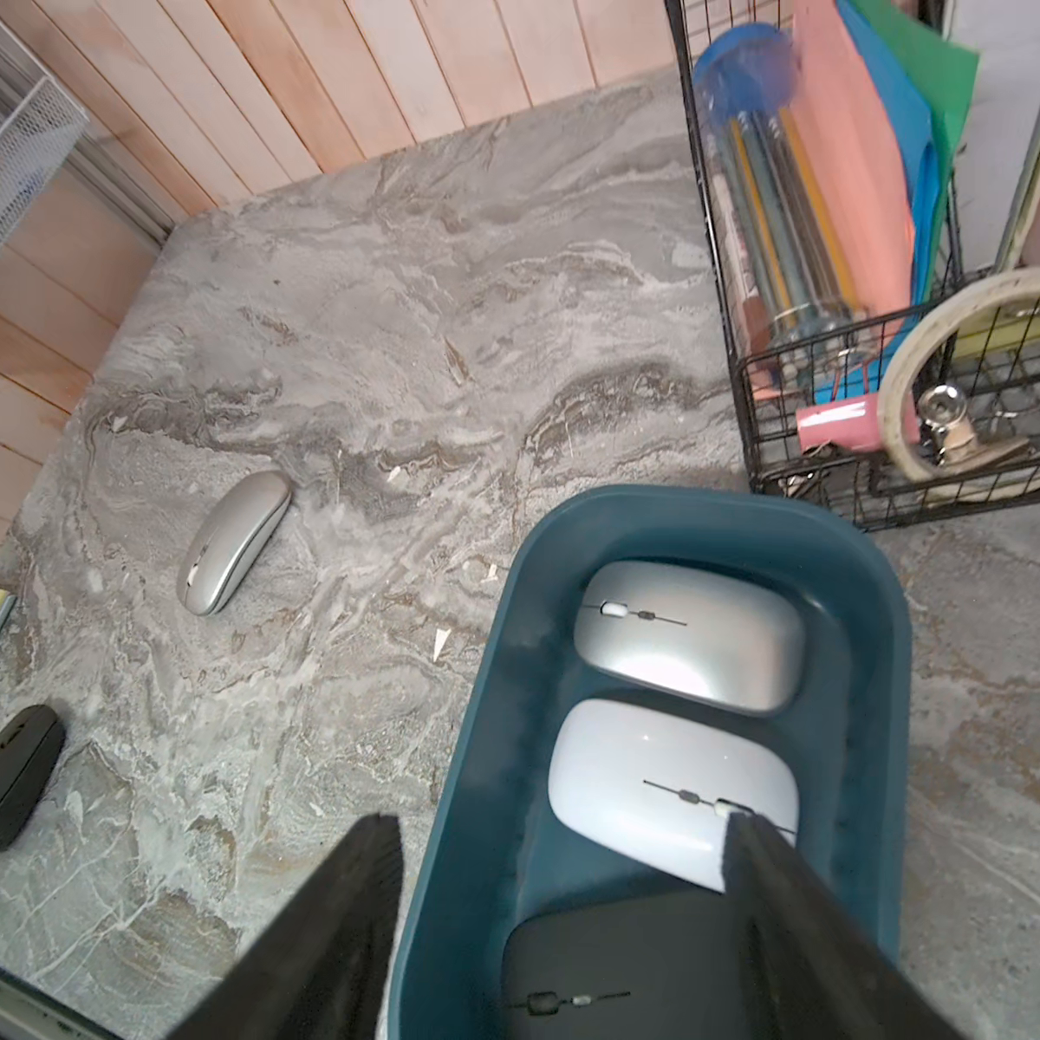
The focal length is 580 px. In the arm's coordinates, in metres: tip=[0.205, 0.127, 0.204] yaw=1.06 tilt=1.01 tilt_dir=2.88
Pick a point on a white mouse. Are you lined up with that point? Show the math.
White mouse: pixel (668, 793)
Where the gripper would land if lowered vertically: (726, 850)
Error right in the image: about -0.022 m
Error up in the image: about 0.020 m
Image right, in the arm's axes = (cos(yaw), sin(yaw)) = (cos(1.06), sin(1.06)) = (0.489, 0.872)
Image up, in the arm's axes = (-sin(yaw), cos(yaw)) = (-0.872, 0.489)
Move = error right * image right + error up * image up = -0.022 * (0.489, 0.872) + 0.020 * (-0.872, 0.489) = (-0.028, -0.009) m
Goal = tip + move = (0.205, 0.127) + (-0.028, -0.009) = (0.177, 0.118) m
Length of the move = sqrt((-0.028)^2 + (-0.009)^2) = 0.029 m
Lined up (within 0.02 m)? 0.029 >= 0.02, so no
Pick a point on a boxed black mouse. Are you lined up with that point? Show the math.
Boxed black mouse: pixel (615, 982)
Where the gripper would land if lowered vertically: (726, 850)
Error right in the image: about -0.048 m
Error up in the image: about -0.043 m
Image right, in the arm's axes = (cos(yaw), sin(yaw)) = (cos(1.06), sin(1.06)) = (0.489, 0.872)
Image up, in the arm's axes = (-sin(yaw), cos(yaw)) = (-0.872, 0.489)
Move = error right * image right + error up * image up = -0.048 * (0.489, 0.872) + (-0.043) * (-0.872, 0.489) = (0.014, -0.063) m
Goal = tip + move = (0.205, 0.127) + (0.014, -0.063) = (0.219, 0.064) m
Length of the move = sqrt(0.014^2 + (-0.063)^2) = 0.065 m
Lined up (within 0.02 m)? 0.065 >= 0.02, so no
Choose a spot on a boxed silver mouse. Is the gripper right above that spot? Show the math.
Boxed silver mouse: pixel (691, 635)
Where the gripper would land if lowered vertically: (726, 850)
Error right in the image: about -0.006 m
Error up in the image: about 0.082 m
Image right, in the arm's axes = (cos(yaw), sin(yaw)) = (cos(1.06), sin(1.06)) = (0.489, 0.872)
Image up, in the arm's axes = (-sin(yaw), cos(yaw)) = (-0.872, 0.489)
Move = error right * image right + error up * image up = -0.006 * (0.489, 0.872) + 0.082 * (-0.872, 0.489) = (-0.074, 0.035) m
Goal = tip + move = (0.205, 0.127) + (-0.074, 0.035) = (0.131, 0.162) m
Length of the move = sqrt((-0.074)^2 + 0.035^2) = 0.082 m
Lined up (within 0.02 m)? 0.082 >= 0.02, so no
